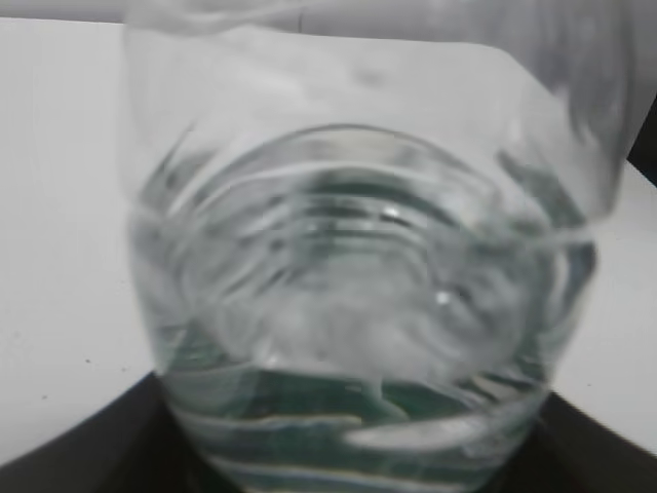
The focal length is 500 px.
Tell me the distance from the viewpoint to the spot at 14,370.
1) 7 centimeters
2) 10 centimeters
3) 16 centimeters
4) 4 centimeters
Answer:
3
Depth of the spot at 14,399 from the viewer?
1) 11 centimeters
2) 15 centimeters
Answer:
2
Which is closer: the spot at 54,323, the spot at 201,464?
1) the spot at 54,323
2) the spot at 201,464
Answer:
2
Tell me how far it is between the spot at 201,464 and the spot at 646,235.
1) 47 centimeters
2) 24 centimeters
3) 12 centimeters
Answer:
2
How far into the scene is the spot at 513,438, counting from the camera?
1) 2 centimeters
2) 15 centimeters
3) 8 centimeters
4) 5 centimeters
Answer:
3
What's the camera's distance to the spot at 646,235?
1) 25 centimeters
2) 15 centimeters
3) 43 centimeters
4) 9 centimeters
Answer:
1
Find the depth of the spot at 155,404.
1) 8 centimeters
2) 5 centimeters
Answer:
1
